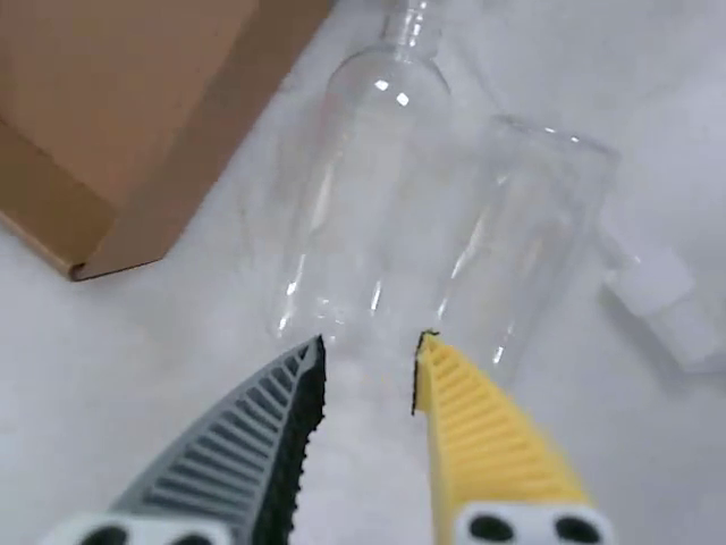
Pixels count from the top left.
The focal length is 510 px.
What's the z-distance of pixel (276, 372) from the camera? Answer: about 11.5 centimetres
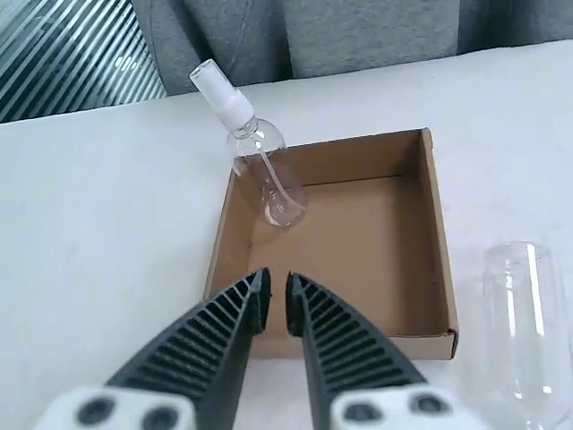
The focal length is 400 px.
What's the z-distance of pixel (325, 275) from the camera? Answer: about 31.7 centimetres
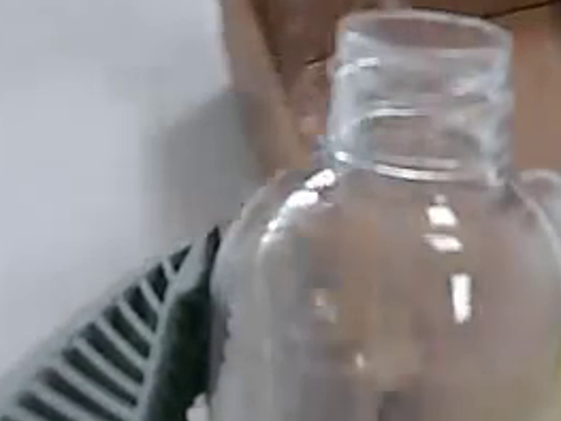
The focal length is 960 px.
What's the z-distance of pixel (101, 375) from the camera? Answer: about 10.4 centimetres
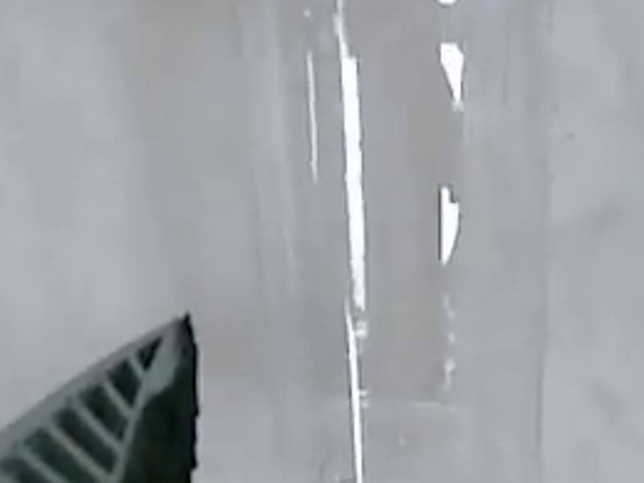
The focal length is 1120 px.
What's the z-distance of pixel (382, 92) from the camera? Answer: about 17.5 centimetres
